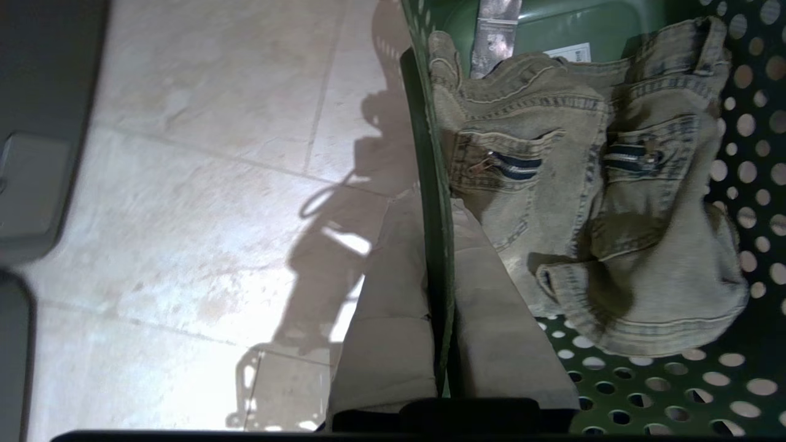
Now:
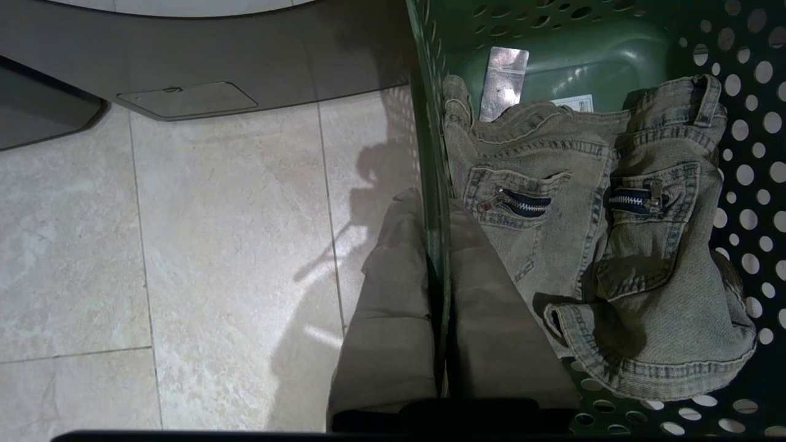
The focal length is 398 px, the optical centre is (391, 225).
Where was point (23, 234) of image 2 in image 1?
out of view
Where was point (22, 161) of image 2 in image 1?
out of view
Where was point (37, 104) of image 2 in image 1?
out of view
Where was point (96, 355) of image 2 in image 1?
[48, 292]
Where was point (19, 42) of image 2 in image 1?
out of view
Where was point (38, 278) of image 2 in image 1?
out of view
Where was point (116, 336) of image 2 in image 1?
[66, 272]
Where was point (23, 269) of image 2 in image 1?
out of view
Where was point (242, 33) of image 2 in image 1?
out of view
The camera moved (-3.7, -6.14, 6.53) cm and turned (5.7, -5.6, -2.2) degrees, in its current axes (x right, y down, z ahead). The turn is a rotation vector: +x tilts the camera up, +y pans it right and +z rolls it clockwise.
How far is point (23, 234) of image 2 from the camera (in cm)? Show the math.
In image 1: out of view, so can't triangulate
Depth ~ 72.6 cm
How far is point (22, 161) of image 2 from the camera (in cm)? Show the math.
In image 1: out of view, so can't triangulate
Depth ~ 72.5 cm
